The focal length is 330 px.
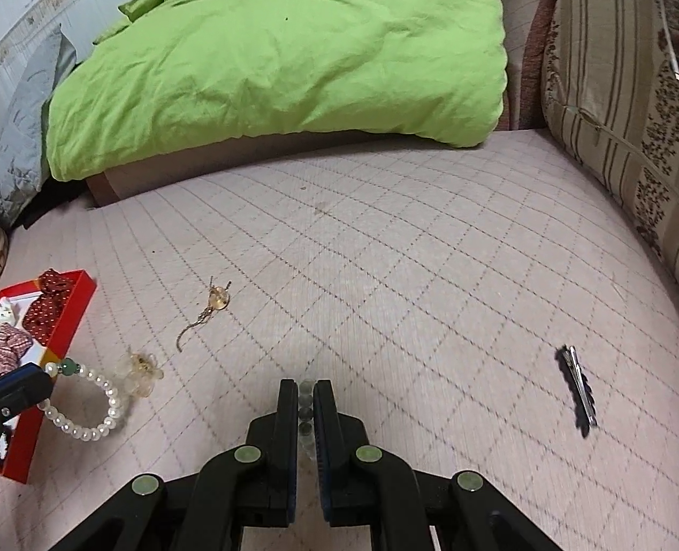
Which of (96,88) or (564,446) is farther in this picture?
(96,88)

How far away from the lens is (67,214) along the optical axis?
51.3 cm

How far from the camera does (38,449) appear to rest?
18.2cm

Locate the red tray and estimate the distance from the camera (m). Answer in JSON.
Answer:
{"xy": [77, 303], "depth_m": 0.290}

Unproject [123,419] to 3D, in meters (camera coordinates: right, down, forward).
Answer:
(-0.174, 0.116, 0.207)

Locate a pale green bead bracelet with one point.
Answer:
(306,406)

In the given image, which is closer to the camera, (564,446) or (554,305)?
(564,446)

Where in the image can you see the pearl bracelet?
(92, 409)

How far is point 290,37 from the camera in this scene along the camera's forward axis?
0.308m

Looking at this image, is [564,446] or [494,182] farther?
[494,182]

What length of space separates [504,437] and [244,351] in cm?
19.5

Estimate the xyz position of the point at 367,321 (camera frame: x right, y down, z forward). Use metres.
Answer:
(0.021, 0.034, 0.241)

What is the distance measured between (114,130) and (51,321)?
281mm

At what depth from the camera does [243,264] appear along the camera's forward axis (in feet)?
1.001

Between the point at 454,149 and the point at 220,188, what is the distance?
320 mm

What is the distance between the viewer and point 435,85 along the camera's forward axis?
317 millimetres

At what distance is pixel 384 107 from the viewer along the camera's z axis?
1.120ft

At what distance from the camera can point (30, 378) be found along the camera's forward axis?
116 millimetres

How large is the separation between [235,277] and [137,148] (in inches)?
11.12

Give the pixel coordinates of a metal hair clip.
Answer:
[579, 390]

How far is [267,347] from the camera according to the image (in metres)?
0.239
